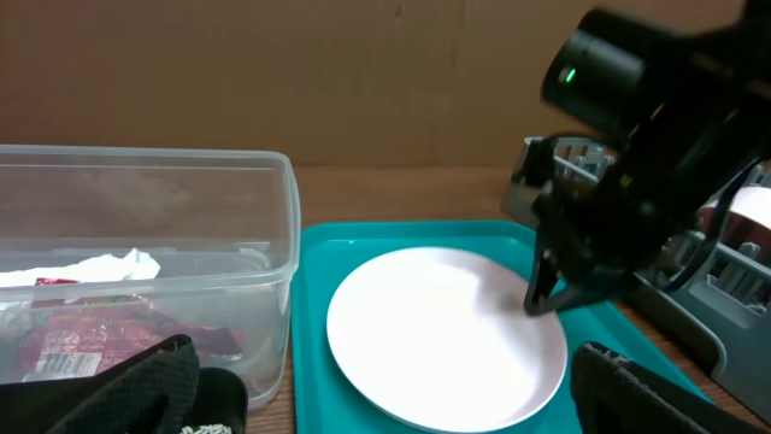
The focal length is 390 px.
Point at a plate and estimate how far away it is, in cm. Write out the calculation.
Location: (446, 355)
Edge pixels: (329, 339), (565, 339)
Size in the image = 565 − 329 = 236 px
True size ≈ 19.0 cm
Distance from the camera = focal length × true size / size in the image = 390 × 19.0 / 236 = 31.4 cm
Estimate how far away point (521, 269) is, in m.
0.433
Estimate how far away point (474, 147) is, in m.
0.676
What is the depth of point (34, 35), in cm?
44.1
